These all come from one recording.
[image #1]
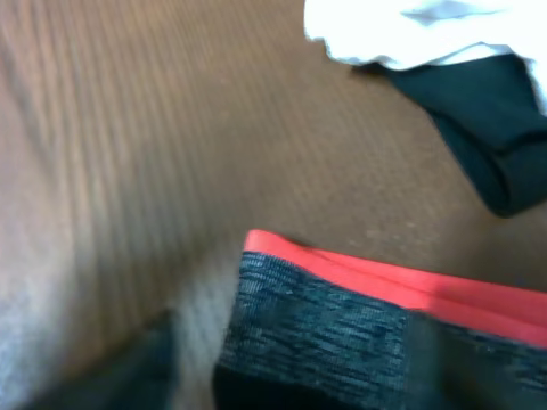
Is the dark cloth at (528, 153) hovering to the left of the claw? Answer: no
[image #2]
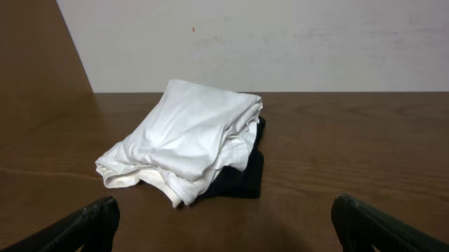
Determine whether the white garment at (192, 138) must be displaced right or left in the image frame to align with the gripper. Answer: right
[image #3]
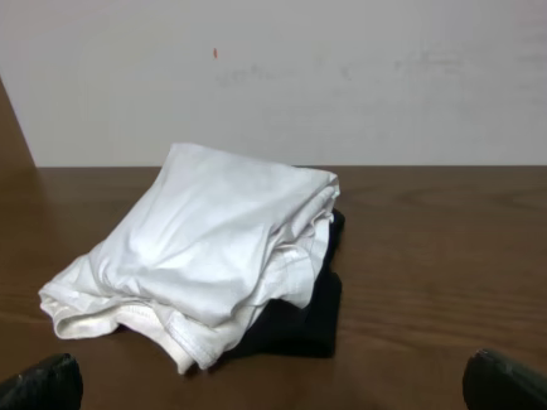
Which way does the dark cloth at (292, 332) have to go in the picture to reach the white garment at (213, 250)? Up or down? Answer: up
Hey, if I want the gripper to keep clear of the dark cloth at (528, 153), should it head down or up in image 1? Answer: down
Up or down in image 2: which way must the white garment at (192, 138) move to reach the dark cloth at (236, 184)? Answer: down
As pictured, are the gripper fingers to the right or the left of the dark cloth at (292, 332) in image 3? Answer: left
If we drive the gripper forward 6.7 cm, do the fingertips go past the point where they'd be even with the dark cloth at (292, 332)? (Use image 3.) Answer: no
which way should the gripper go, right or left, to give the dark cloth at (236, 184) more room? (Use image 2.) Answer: left
